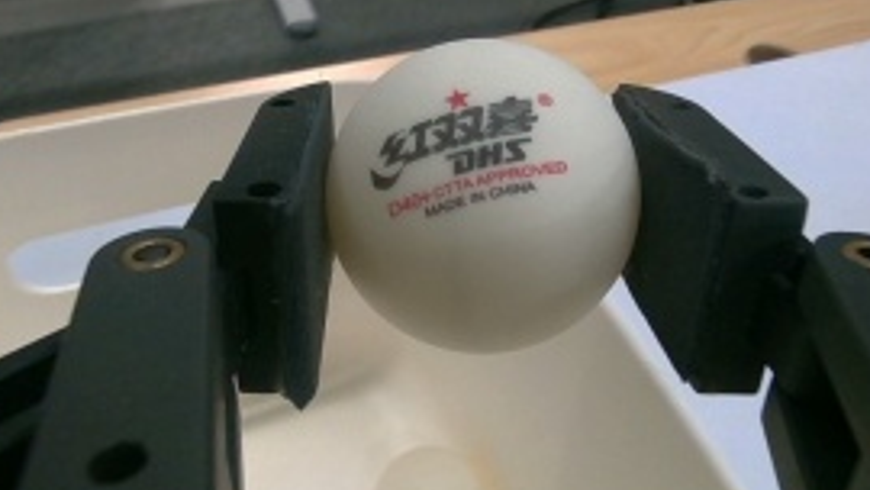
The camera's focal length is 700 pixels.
| the white table tennis ball at [481, 162]_width | 44 millimetres |
